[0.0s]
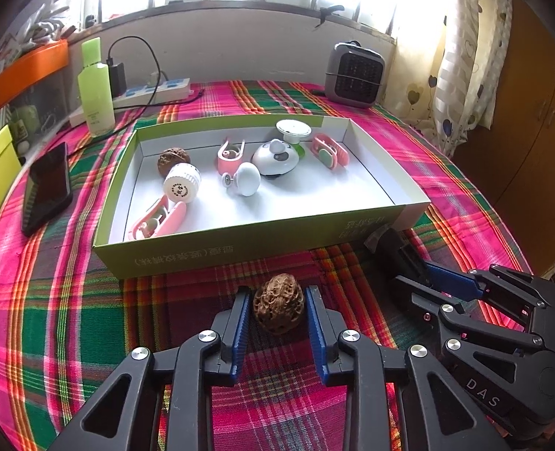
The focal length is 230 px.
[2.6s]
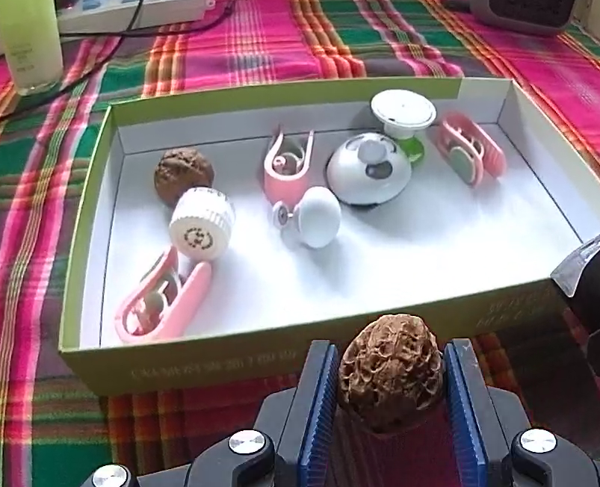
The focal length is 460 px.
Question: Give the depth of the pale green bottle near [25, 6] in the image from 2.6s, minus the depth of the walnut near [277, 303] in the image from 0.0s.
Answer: 6.3 inches.

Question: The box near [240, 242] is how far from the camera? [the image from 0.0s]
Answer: Roughly 4.9 inches.

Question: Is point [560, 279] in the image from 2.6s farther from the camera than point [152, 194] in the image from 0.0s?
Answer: No.

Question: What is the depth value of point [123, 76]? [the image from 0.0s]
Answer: Roughly 11.4 inches.

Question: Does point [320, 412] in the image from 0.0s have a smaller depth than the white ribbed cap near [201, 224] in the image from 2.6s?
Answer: Yes.

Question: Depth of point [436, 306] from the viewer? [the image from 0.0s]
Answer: Roughly 3.9 inches.

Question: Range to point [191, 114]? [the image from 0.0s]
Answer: Roughly 10.8 inches.

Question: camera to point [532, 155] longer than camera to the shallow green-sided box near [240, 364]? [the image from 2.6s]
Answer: Yes.

